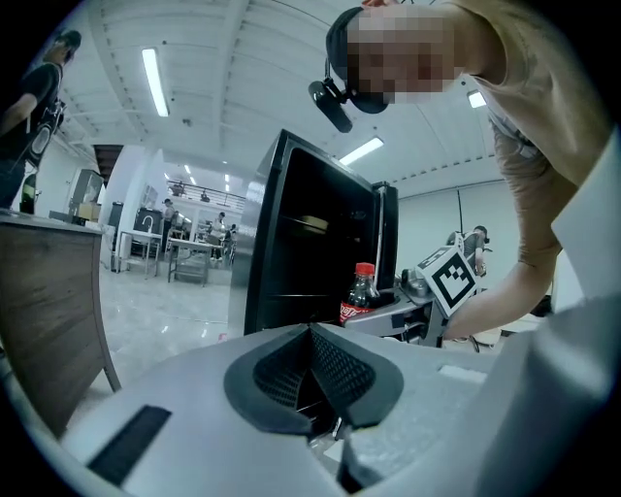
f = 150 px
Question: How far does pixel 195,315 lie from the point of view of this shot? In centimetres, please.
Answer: around 125.9 centimetres

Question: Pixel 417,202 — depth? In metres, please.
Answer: around 2.835 metres

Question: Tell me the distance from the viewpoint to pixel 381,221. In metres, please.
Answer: around 0.442 metres

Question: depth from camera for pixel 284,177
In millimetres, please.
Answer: around 274 millimetres

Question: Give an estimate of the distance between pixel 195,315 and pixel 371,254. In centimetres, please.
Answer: around 178.7 centimetres

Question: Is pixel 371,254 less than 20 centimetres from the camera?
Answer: no

